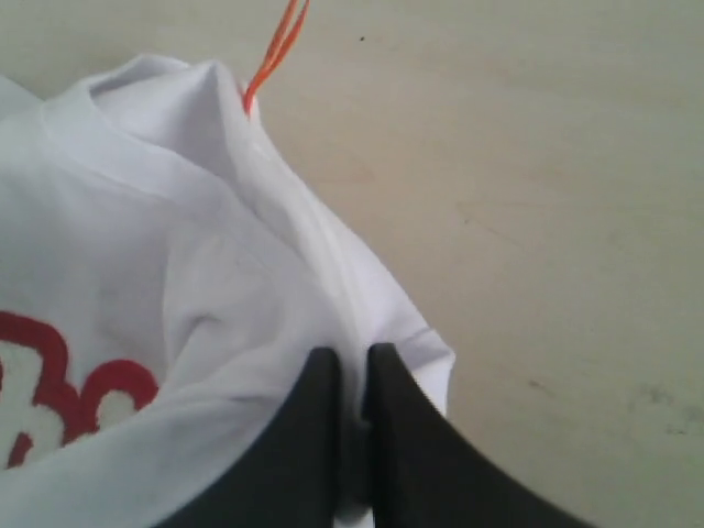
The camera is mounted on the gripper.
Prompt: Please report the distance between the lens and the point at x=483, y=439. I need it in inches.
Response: 6.3

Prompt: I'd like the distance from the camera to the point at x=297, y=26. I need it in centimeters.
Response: 22.8

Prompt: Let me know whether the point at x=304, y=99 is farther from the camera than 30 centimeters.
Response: No.

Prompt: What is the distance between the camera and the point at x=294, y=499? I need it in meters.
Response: 0.065

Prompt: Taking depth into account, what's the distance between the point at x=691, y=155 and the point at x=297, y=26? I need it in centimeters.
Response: 15.4

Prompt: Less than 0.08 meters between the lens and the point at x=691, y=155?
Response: No.

